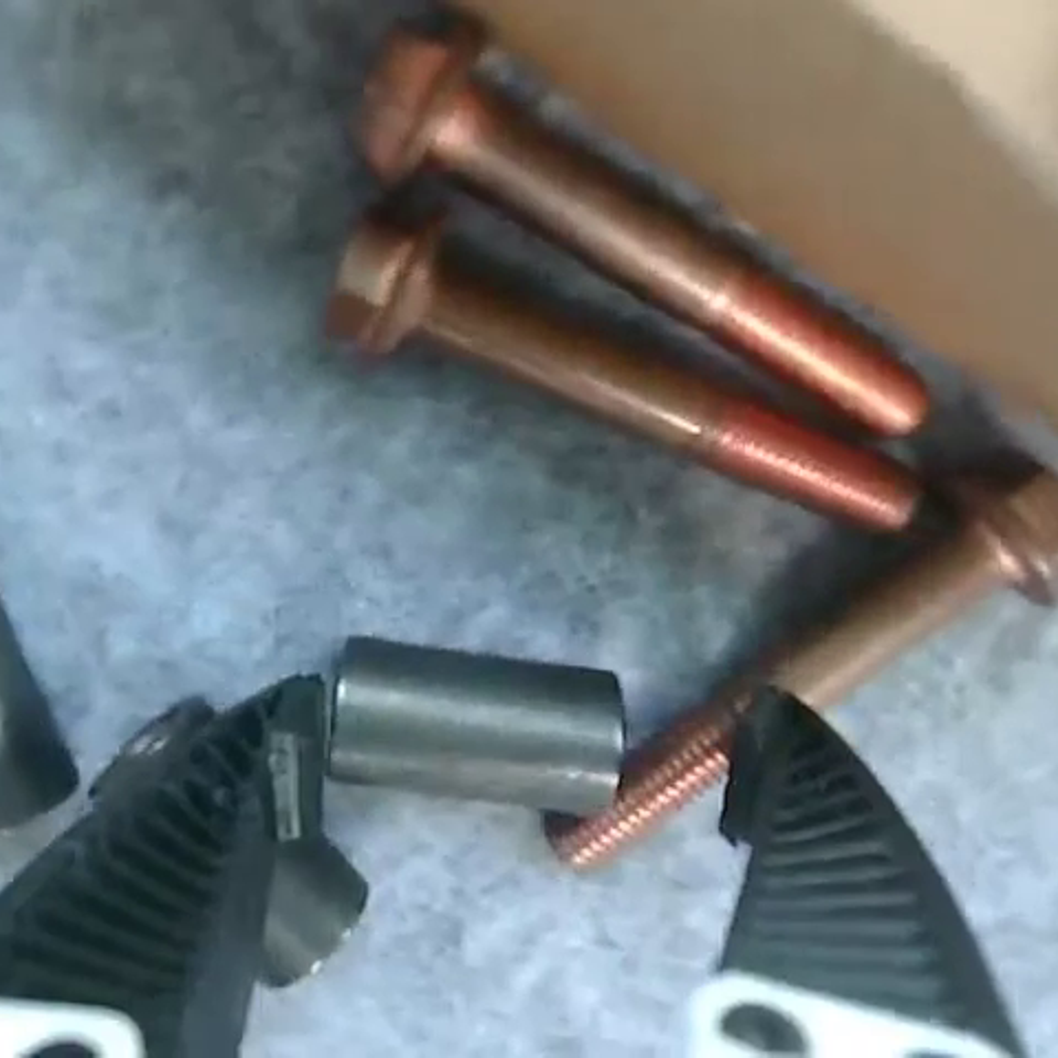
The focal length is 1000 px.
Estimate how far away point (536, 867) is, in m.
0.128
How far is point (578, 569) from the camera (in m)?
0.120
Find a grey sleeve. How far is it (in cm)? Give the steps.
Position in the image: (477, 724)
Opposite edges: (331, 706), (623, 747)
Apparent size = sqrt((623 - 331)^2 + (747 - 706)^2) = 295 px
Real size ≈ 3.3 cm
Distance = focal length * real size / apparent size = 1000 * 3.3 / 295 = 11.2 cm
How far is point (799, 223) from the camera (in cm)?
9.5
